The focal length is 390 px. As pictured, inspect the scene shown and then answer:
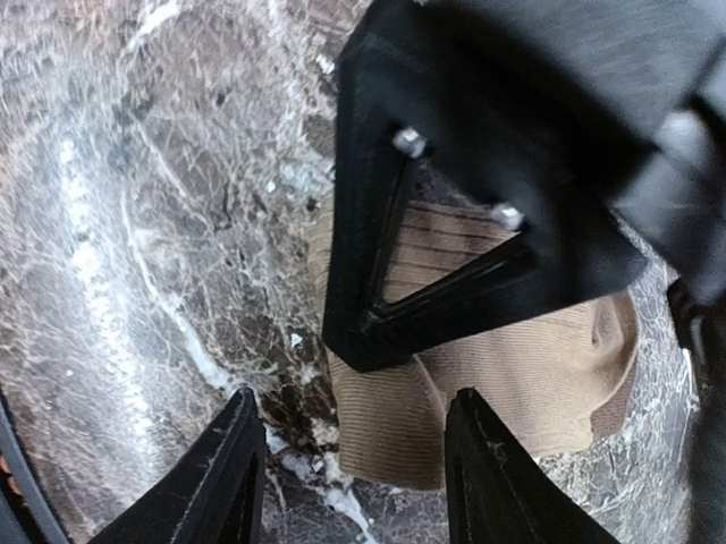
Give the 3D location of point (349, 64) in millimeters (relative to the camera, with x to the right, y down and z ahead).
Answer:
(0, -37, 62)

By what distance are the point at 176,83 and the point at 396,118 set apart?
0.088 meters

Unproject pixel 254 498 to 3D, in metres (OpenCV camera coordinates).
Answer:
(-0.020, 0.047, 0.070)

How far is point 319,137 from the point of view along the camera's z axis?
0.123 meters

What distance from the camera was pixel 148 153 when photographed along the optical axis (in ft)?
0.346

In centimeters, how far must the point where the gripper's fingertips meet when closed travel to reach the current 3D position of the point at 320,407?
3.9

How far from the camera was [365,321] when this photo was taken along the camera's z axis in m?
0.098

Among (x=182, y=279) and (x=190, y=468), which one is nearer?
(x=190, y=468)

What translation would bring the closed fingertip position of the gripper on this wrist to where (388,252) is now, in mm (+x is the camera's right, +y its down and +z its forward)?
(8, -35, 14)

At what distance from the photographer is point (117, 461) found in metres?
0.094

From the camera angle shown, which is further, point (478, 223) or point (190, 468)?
point (478, 223)

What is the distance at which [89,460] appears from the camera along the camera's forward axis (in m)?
0.091

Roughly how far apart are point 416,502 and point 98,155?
160 mm

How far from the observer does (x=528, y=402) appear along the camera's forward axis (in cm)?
12.8

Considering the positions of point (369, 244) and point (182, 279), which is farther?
point (182, 279)

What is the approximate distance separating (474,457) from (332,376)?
2.29 inches

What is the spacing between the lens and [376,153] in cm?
7.0

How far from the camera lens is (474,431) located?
0.062m

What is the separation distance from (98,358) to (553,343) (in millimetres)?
157

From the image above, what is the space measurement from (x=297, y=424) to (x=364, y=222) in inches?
2.68

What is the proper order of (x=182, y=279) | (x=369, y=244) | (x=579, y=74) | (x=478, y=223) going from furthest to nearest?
(x=478, y=223), (x=182, y=279), (x=369, y=244), (x=579, y=74)

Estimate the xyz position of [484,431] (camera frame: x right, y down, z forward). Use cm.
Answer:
(2.3, 2.7, 6.0)

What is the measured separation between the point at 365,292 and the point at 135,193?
7.5cm

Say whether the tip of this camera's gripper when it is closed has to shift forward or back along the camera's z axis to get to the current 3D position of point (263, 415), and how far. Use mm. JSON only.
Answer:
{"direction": "forward", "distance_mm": 30}

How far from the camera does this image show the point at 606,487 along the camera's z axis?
0.514 ft

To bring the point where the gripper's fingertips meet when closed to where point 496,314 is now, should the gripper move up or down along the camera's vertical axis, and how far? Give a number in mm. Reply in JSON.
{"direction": "up", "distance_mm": 21}

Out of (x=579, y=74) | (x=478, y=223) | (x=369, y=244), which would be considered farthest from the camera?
(x=478, y=223)
